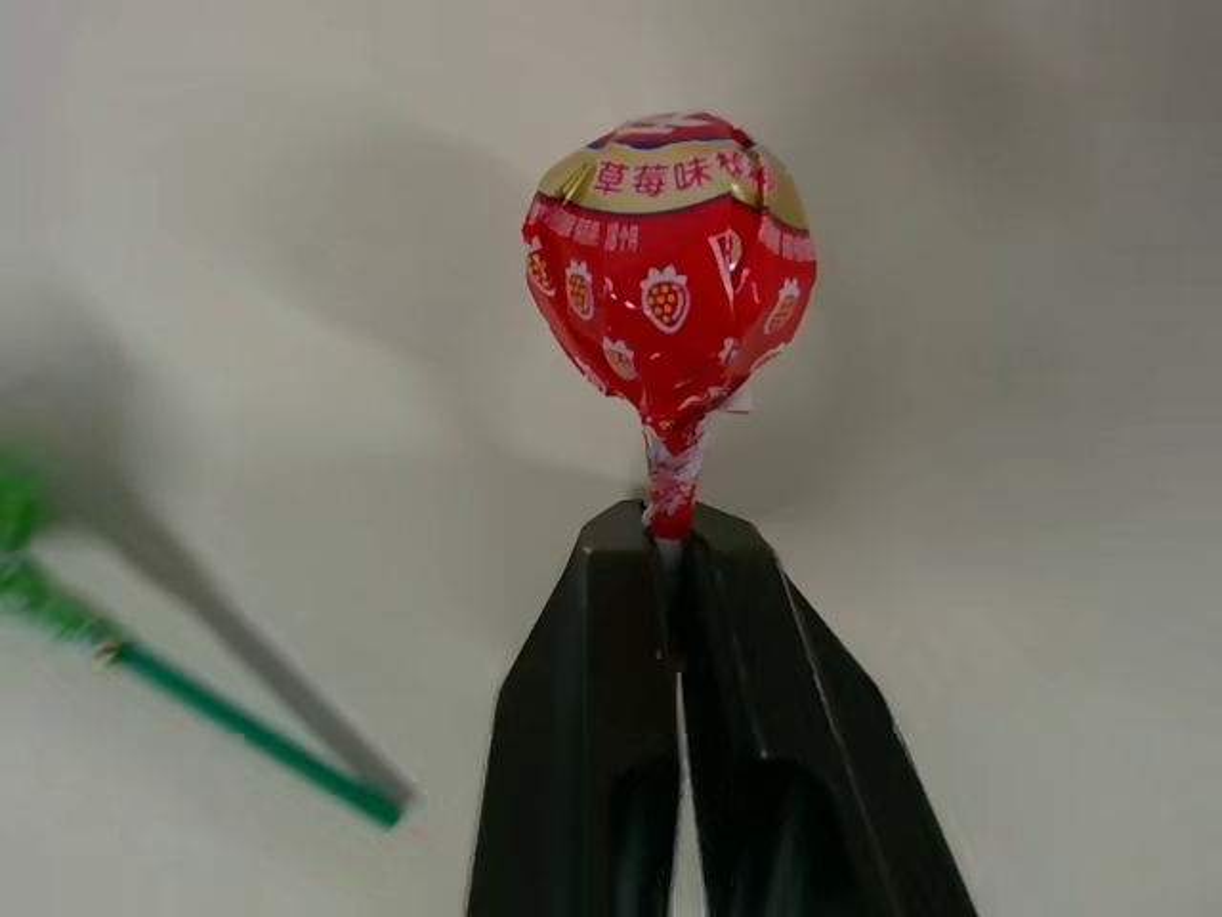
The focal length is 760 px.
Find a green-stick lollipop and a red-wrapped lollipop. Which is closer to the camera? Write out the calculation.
Green-stick lollipop: pixel (193, 696), depth ≈ 12.2 cm
Red-wrapped lollipop: pixel (669, 266), depth ≈ 7.2 cm
Comparison: 7.2 < 12.2
Closer to the camera: red-wrapped lollipop
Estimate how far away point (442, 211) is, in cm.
10.0
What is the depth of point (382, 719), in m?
0.119
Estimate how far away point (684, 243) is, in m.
0.072
